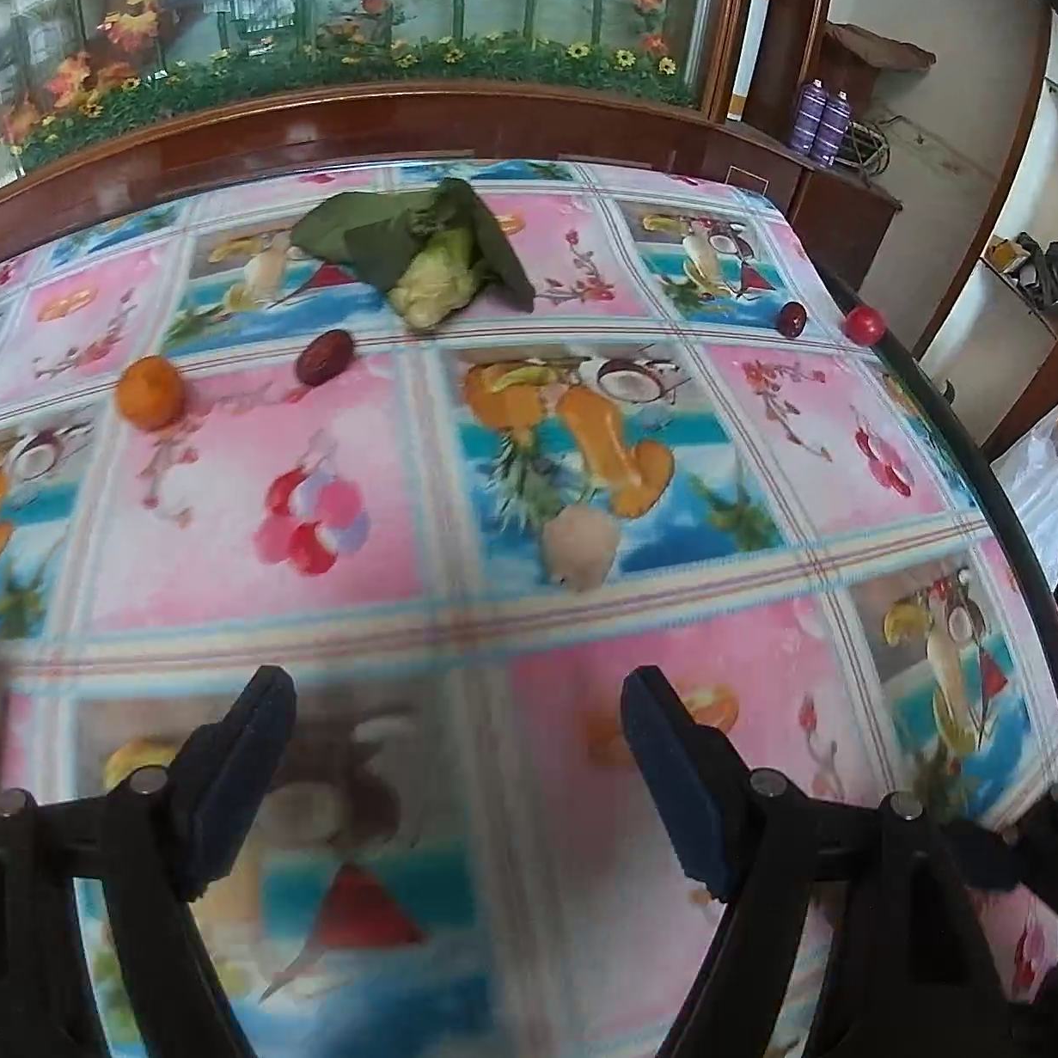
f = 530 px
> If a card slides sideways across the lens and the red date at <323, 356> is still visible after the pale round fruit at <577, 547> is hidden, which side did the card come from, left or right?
right
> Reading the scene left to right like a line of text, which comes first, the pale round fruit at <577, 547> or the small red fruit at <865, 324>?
the pale round fruit
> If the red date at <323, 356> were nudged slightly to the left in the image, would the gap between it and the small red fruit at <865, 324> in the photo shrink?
no
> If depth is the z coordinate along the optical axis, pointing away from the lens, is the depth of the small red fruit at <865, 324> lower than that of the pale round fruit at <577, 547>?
no
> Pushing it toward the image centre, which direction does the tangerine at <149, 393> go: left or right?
right
